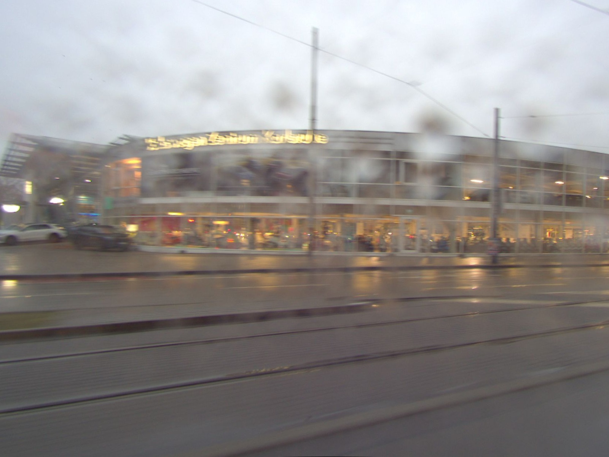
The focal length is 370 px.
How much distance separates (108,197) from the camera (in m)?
28.7

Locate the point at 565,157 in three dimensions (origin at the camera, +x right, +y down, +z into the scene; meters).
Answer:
(17.79, -4.66, 24.39)

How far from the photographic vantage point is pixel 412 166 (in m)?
26.5

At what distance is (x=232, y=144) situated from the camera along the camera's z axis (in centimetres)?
2314

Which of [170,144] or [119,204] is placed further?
[119,204]

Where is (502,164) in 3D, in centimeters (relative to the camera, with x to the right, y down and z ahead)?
(1440, -445, 2627)

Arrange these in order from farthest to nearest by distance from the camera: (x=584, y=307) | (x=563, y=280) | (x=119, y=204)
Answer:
(x=119, y=204) > (x=563, y=280) > (x=584, y=307)

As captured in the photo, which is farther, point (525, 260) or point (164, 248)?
point (164, 248)

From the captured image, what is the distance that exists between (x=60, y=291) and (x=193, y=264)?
6.38 m

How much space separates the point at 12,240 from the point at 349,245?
1021 inches

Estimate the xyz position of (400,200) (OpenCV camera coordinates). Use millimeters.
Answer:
(5769, -1605, 22119)

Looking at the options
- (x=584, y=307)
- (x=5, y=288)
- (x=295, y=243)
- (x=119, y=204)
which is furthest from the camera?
(x=119, y=204)

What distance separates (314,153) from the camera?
72.3 feet

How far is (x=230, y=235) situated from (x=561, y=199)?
22258 millimetres

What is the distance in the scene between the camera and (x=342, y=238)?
2214 cm

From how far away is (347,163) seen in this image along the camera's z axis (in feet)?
73.8

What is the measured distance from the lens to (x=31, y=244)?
91.9ft

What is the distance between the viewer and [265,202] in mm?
23369

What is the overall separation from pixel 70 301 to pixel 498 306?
855 cm

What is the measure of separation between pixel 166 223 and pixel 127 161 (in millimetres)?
5945

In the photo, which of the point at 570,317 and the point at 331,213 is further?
the point at 331,213

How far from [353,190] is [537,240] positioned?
13.0m

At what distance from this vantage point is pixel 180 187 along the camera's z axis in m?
24.3
